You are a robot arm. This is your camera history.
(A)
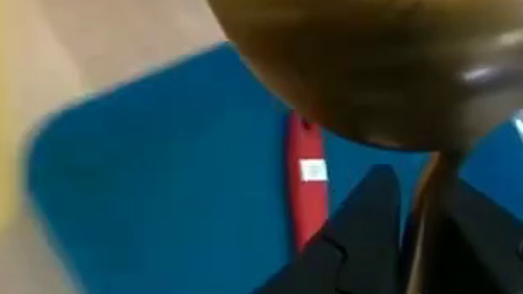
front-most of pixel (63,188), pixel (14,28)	pixel (63,188)
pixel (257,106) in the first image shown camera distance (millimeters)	259
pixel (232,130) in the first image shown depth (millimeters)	253
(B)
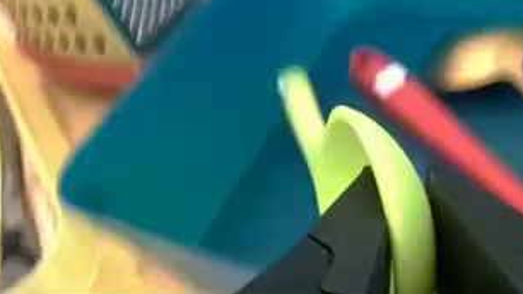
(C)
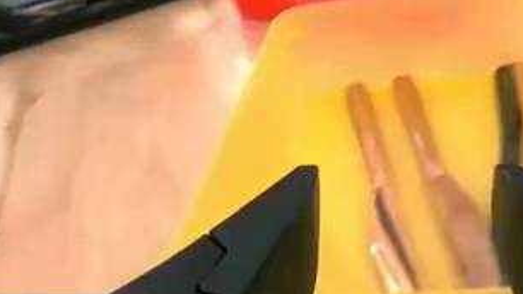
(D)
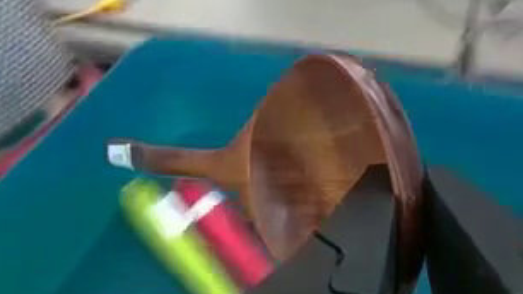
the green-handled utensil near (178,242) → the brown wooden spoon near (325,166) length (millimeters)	190
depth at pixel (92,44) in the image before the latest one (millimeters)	633
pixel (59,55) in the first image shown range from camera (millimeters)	236
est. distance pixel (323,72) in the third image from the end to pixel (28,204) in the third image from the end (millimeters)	144
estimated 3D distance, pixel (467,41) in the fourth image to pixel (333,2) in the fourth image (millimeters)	554
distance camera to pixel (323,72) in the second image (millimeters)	272
